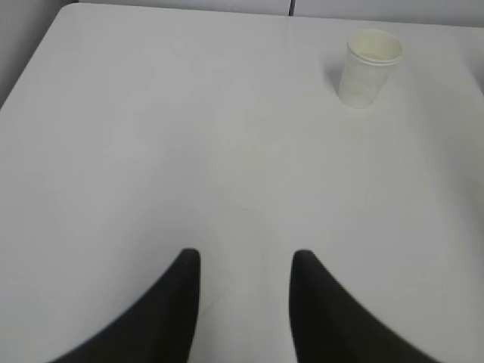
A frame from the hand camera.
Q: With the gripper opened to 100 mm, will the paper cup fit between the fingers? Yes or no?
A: yes
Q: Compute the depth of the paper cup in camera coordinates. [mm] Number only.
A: 502
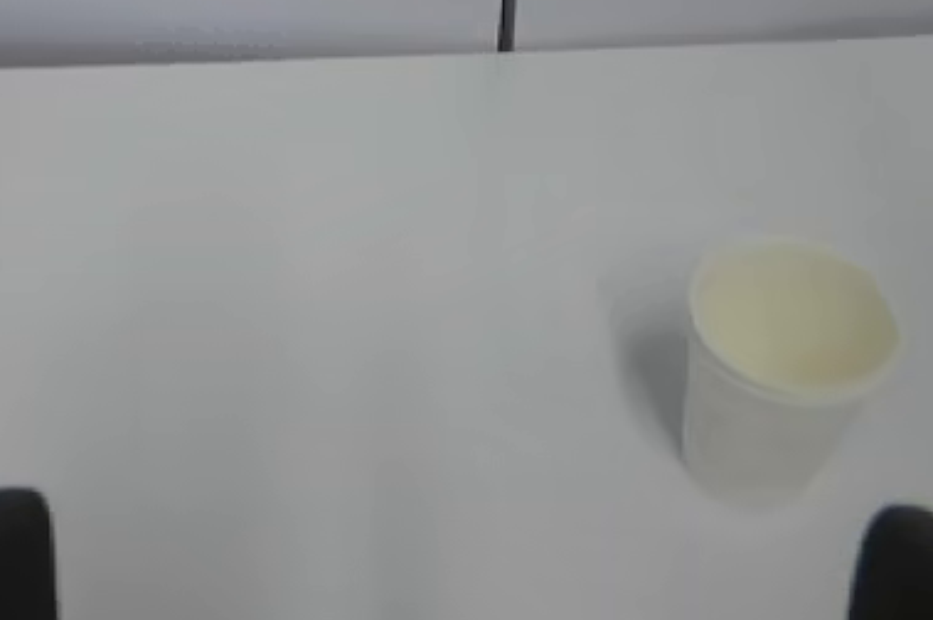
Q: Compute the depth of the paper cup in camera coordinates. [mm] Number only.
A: 469
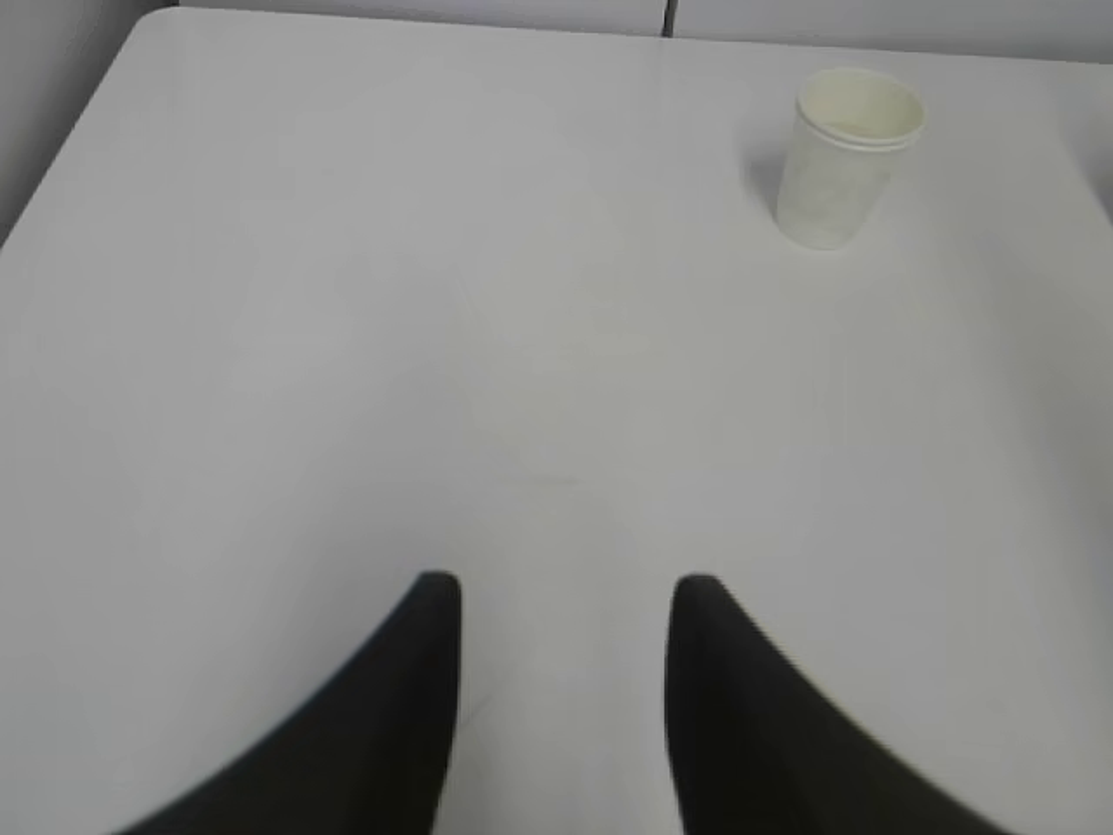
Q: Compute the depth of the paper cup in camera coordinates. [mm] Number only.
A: 515
